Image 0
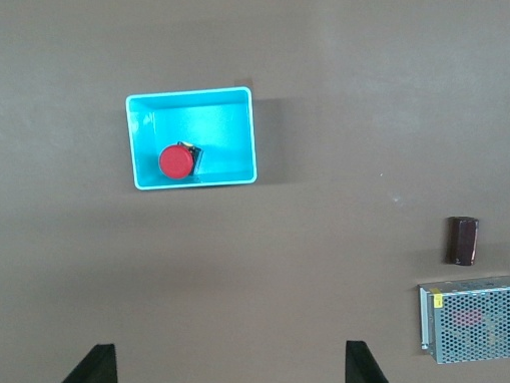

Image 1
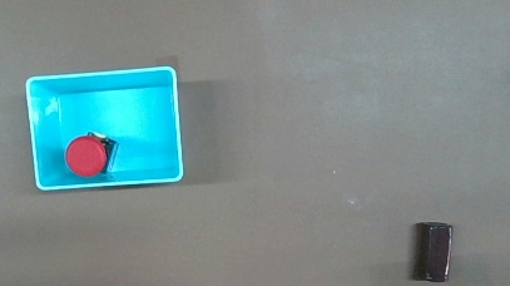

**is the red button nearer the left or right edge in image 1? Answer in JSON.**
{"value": "left"}

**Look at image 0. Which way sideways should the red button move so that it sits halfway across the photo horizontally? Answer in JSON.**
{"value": "right"}

